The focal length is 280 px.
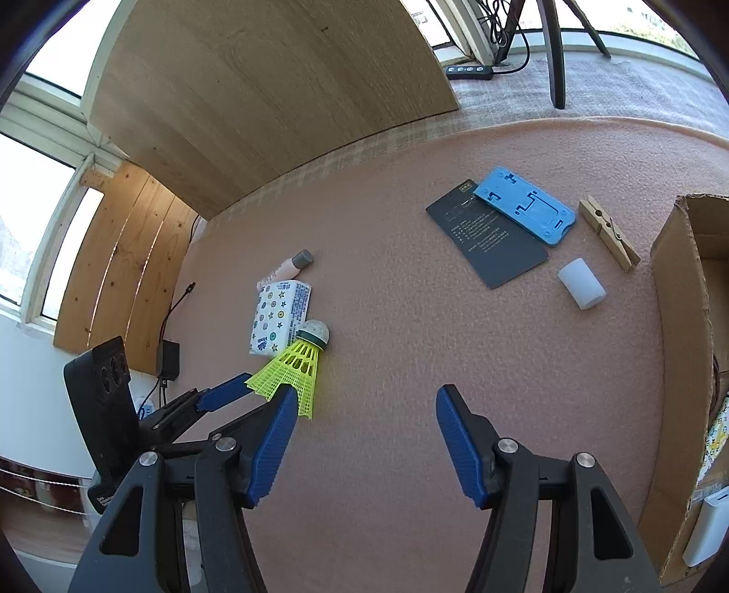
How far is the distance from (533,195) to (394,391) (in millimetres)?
179

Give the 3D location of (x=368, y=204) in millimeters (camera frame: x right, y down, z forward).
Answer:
(2, -111, 263)

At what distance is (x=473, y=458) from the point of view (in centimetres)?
6.9

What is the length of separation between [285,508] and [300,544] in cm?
4.1

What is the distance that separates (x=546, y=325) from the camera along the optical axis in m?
0.151

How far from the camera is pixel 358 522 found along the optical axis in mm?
179

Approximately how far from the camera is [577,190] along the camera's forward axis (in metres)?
0.152

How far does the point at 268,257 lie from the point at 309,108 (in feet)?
0.653

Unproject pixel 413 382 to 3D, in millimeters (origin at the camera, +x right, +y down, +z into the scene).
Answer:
(33, 45, 192)

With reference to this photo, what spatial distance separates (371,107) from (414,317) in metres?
0.251

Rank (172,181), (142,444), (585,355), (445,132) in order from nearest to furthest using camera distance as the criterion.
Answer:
(585,355) → (142,444) → (445,132) → (172,181)

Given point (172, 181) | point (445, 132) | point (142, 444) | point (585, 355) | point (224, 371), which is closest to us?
point (585, 355)

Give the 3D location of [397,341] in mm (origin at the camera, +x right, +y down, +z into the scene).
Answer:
(23, 18, 207)

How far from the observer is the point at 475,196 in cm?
20.0

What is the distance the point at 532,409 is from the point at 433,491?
8.5 cm

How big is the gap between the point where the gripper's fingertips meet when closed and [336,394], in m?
0.101

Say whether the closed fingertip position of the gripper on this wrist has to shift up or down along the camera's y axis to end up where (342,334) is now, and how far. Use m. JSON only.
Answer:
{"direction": "up", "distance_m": 0.022}

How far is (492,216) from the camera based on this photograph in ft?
0.616

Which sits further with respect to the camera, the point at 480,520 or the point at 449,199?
the point at 449,199

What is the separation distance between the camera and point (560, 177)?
6.36 inches

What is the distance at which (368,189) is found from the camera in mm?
270

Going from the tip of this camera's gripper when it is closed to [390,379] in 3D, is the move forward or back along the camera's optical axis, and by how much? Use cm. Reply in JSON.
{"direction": "forward", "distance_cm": 7.3}

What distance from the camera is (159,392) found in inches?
18.29

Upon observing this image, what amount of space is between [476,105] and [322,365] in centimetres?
31.5

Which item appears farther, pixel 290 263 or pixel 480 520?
pixel 290 263

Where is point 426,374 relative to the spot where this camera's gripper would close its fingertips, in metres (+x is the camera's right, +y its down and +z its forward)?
(0.041, 0.003, 0.058)
